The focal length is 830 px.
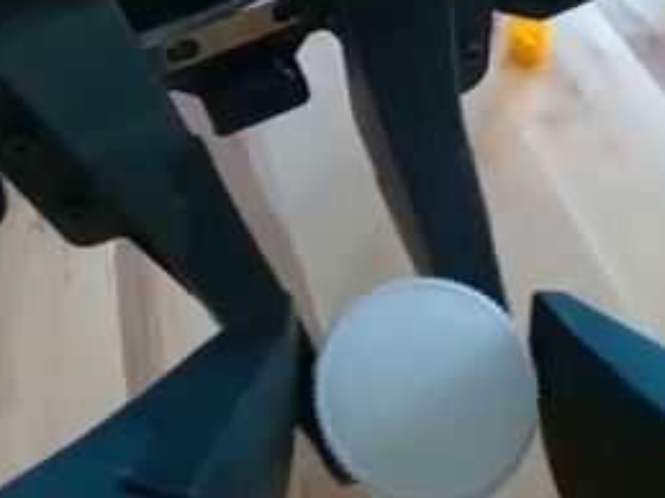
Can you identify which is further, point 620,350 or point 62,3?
point 62,3

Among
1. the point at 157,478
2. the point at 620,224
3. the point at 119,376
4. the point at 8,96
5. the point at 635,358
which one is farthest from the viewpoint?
the point at 620,224

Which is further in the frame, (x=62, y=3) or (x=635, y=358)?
(x=62, y=3)

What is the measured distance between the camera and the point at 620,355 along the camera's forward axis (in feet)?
0.282

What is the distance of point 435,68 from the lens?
0.131 metres

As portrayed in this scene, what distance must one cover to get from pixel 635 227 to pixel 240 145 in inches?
8.29

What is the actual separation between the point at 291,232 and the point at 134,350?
94 millimetres

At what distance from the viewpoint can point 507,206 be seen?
0.416 metres

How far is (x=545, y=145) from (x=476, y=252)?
1.097ft

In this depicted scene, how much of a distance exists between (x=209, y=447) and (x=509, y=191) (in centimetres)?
37.2

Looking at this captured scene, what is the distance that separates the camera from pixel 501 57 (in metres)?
0.486

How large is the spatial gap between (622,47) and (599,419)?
0.447m

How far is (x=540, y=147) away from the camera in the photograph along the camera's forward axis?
43.9 centimetres

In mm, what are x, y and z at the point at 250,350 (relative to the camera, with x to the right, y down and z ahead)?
(-8, 10, 86)

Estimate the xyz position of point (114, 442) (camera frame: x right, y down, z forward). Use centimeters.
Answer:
(-1.7, 1.5, 6.8)

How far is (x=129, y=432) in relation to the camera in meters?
0.069

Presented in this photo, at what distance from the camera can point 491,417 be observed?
0.097 m

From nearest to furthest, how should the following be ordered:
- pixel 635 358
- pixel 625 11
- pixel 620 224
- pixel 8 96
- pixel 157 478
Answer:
pixel 157 478, pixel 635 358, pixel 8 96, pixel 620 224, pixel 625 11

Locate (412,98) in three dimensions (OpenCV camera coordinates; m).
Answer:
(0.013, -0.024, 0.130)

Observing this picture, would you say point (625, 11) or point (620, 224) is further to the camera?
point (625, 11)

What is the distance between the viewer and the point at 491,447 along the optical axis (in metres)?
0.096

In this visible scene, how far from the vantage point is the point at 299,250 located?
40.8 cm
